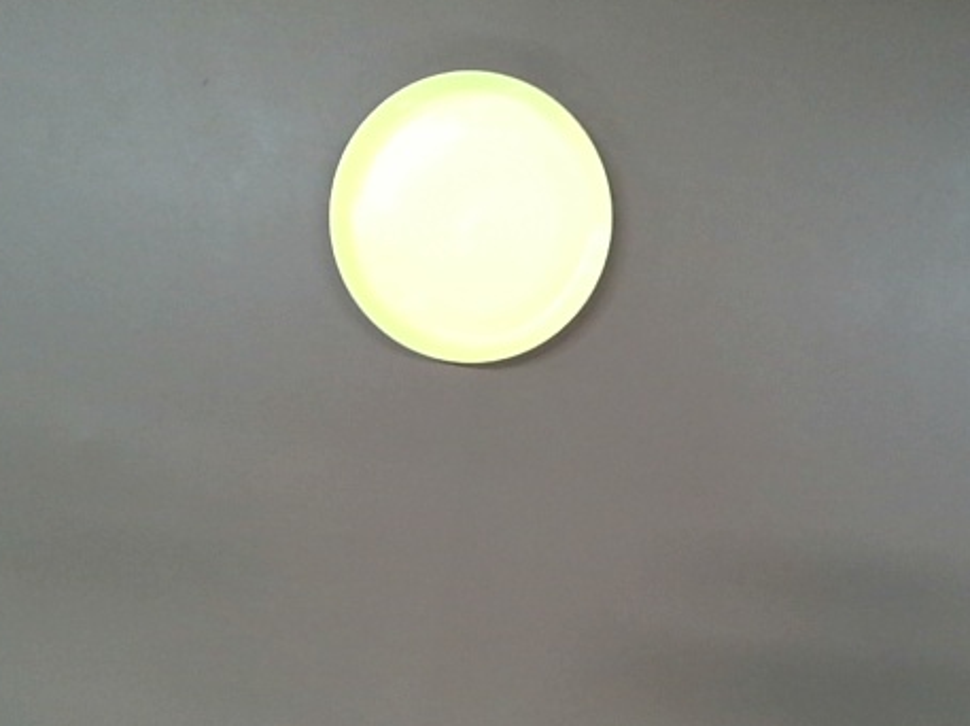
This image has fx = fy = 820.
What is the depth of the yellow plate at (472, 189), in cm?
53.2
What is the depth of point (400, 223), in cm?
55.3
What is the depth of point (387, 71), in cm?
54.1
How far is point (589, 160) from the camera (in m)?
0.53
